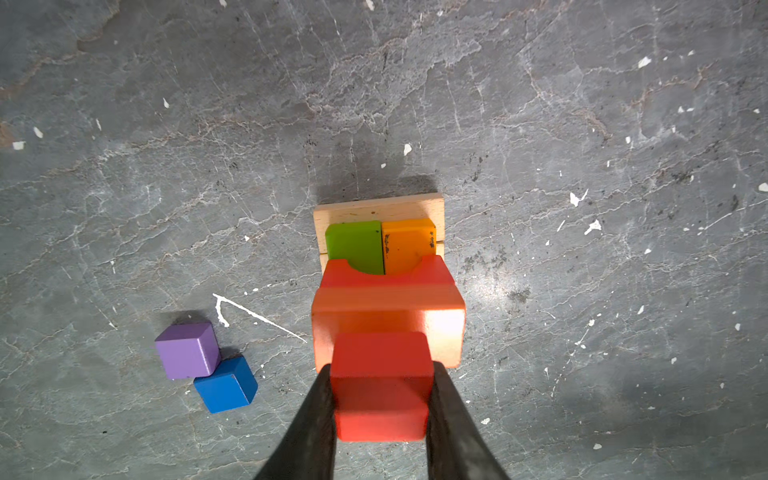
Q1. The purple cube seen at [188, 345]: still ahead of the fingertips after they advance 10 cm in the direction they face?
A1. no

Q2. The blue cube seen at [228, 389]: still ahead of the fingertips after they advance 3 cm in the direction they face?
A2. yes

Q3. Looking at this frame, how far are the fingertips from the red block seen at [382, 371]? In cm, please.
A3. 1.8 cm

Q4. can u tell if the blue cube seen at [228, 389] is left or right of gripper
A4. left

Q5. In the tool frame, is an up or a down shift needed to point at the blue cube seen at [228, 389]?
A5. down

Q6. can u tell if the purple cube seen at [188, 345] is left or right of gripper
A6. left

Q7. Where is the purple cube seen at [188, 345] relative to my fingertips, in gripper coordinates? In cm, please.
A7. 12.5 cm to the left, 5.4 cm down, 6.4 cm forward

